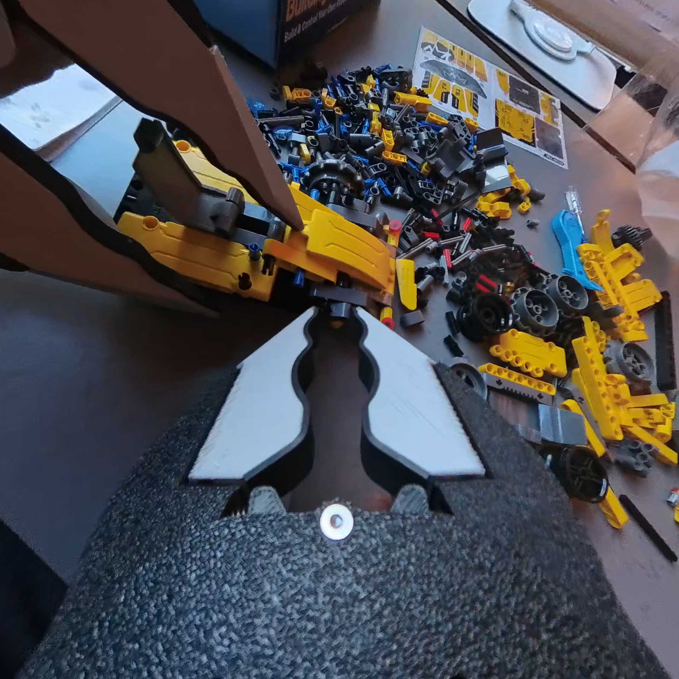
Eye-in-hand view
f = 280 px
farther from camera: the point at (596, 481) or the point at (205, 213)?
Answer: The point at (596, 481)
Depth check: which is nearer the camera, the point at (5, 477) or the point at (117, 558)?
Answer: The point at (117, 558)
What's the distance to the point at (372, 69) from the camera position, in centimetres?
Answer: Around 27.0 cm
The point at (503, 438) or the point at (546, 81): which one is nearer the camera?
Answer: The point at (503, 438)
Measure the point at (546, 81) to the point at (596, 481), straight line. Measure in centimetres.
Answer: Around 46.9 cm
